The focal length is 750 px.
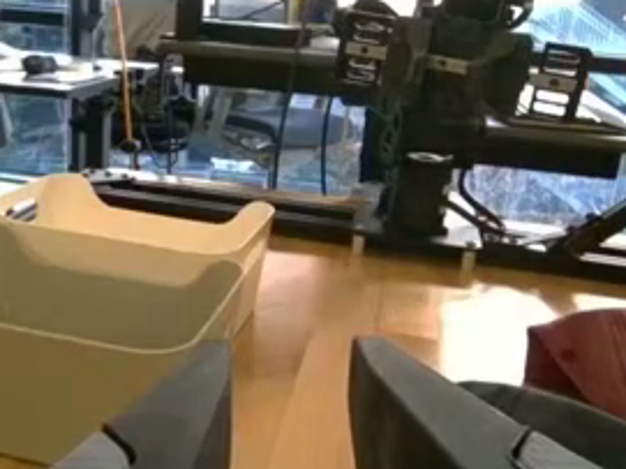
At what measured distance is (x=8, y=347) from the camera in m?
0.349

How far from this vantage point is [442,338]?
0.590 m

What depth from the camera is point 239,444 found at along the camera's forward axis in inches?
16.61

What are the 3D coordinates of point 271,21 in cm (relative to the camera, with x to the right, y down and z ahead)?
(-7.4, -36.0, 127.5)

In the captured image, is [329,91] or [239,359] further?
[329,91]

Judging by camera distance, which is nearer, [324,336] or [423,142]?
[324,336]

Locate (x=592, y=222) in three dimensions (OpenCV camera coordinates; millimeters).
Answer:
(260, -10, 739)

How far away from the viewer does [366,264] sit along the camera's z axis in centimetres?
72.4

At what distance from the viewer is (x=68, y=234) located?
1.576ft

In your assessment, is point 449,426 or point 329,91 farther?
point 329,91

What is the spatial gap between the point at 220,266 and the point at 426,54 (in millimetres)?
238

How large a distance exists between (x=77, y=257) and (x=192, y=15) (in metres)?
0.846

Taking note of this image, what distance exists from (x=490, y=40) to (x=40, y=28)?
10.813ft

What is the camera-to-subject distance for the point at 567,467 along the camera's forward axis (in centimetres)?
7.0

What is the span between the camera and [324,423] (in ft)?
1.492

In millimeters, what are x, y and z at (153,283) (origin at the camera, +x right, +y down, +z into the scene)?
(-104, 32, 477)

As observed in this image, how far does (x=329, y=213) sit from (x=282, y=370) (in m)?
0.321

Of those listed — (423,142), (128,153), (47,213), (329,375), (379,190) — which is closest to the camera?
(329,375)

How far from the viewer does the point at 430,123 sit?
0.729 meters

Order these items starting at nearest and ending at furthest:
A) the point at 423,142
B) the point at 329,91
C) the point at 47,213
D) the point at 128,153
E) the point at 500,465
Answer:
1. the point at 500,465
2. the point at 47,213
3. the point at 423,142
4. the point at 329,91
5. the point at 128,153

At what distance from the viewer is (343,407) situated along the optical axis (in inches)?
18.73

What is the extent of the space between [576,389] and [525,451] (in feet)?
1.410

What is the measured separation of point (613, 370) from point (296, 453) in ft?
0.645
